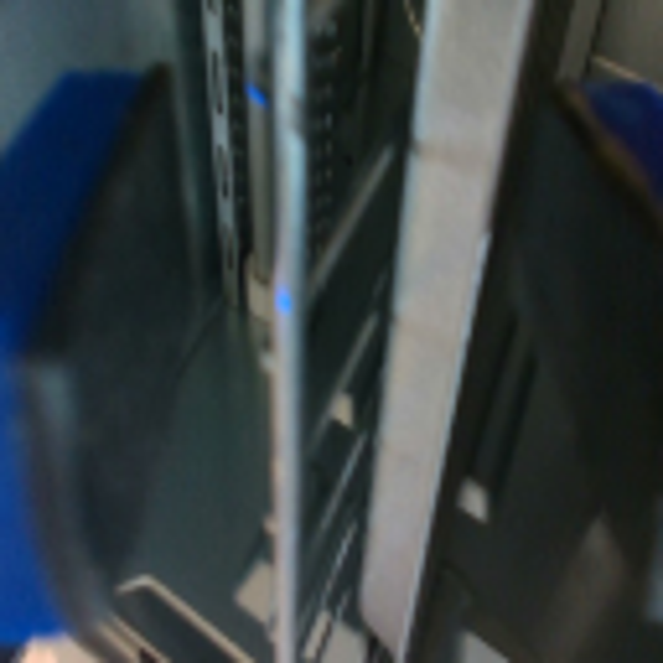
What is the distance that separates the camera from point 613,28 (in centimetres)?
27.2

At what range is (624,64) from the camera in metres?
0.275

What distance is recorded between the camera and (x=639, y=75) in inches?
10.76

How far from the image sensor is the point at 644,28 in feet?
0.874

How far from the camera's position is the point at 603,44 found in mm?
276

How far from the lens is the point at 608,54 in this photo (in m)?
0.276
